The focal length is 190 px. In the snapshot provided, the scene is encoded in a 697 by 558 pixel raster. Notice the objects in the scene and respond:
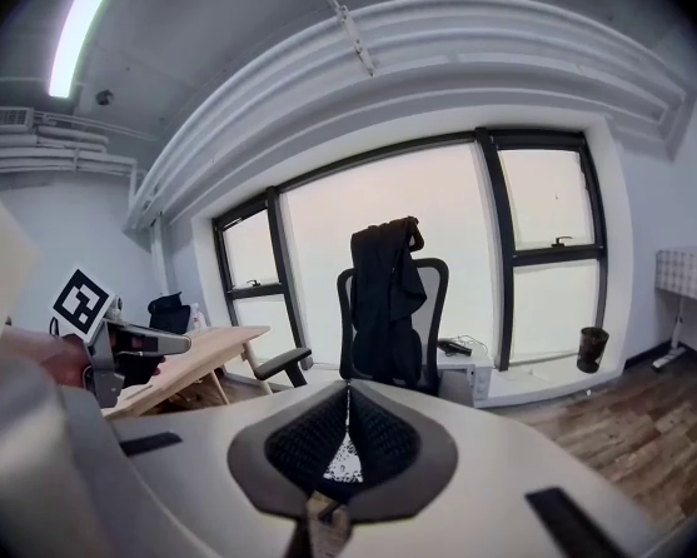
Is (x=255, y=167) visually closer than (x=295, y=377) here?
No

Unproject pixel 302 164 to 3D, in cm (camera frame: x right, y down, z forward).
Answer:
(-33.4, -83.8, 124.5)

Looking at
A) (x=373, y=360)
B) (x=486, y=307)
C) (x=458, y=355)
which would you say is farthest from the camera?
(x=486, y=307)

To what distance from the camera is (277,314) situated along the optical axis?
68.50 inches

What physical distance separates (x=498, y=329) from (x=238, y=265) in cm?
241.8

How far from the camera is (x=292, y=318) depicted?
160.1 cm

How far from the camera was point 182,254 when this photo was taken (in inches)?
68.88

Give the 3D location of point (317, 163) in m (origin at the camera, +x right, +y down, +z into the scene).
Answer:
(-0.230, -0.865, 1.281)

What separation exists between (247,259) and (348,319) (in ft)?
4.770

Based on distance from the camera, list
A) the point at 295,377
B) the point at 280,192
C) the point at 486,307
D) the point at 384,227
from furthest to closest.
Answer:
the point at 280,192 → the point at 486,307 → the point at 384,227 → the point at 295,377

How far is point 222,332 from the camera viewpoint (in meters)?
1.016

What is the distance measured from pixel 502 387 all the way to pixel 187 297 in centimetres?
309.2

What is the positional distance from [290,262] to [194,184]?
1192 mm

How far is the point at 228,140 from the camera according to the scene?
1004 mm

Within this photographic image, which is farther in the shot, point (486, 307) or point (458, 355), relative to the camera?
point (486, 307)

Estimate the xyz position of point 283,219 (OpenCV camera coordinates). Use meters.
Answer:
(-0.566, -0.523, 1.566)

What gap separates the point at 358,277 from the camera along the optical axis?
863 mm

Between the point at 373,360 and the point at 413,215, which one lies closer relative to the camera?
the point at 373,360

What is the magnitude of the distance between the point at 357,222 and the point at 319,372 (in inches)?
51.72

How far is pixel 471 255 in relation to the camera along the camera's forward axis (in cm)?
113.1

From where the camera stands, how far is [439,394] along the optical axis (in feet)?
1.254

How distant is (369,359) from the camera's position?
76.4cm

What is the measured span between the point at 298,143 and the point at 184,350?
1329 mm
